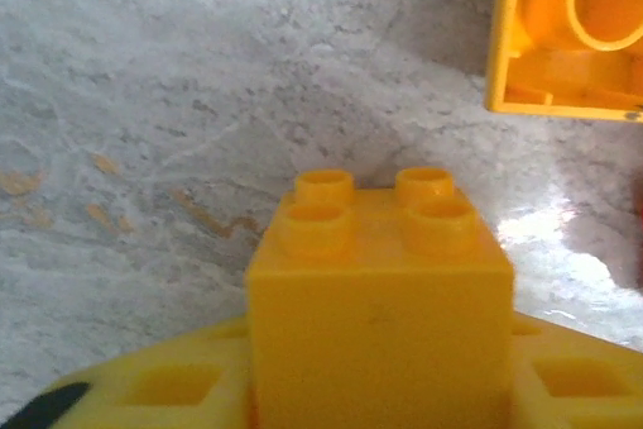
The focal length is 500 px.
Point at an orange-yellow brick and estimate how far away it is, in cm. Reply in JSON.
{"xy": [382, 287], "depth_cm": 6.1}
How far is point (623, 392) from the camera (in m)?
0.062
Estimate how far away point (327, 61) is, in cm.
8.4
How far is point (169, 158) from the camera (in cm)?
8.4
